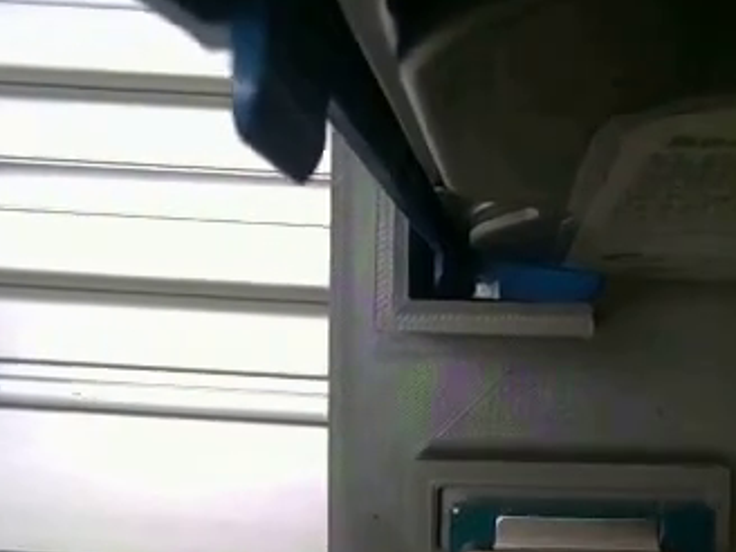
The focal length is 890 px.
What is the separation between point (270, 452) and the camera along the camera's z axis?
0.178 meters

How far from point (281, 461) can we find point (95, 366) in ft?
0.138

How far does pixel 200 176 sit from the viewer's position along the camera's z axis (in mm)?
183

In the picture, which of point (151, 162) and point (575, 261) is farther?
point (151, 162)

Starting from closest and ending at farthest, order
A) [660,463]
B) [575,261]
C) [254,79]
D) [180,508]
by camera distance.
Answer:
[254,79] → [575,261] → [660,463] → [180,508]

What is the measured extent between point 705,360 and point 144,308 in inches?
4.34

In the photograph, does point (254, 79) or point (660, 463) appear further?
point (660, 463)

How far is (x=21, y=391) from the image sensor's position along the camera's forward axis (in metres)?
0.189

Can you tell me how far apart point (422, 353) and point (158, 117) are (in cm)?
7.0

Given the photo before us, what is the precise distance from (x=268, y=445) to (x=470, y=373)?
4.4 cm

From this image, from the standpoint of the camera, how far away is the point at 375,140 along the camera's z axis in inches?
2.69

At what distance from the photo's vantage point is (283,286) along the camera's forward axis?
179 millimetres

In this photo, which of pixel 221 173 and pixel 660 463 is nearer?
pixel 660 463

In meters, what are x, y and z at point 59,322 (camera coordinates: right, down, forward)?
(-0.061, 0.010, 0.187)

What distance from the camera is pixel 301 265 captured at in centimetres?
17.8

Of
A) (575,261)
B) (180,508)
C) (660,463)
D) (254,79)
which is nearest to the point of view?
(254,79)

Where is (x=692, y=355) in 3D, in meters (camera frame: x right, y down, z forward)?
(0.061, 0.015, 0.160)

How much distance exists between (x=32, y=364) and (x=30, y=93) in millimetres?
54

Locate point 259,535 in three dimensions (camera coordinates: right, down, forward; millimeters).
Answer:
(-22, 52, 178)

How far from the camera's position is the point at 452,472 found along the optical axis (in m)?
0.158

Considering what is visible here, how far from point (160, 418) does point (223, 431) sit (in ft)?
0.043

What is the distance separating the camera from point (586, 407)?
162mm

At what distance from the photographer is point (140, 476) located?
18.3cm
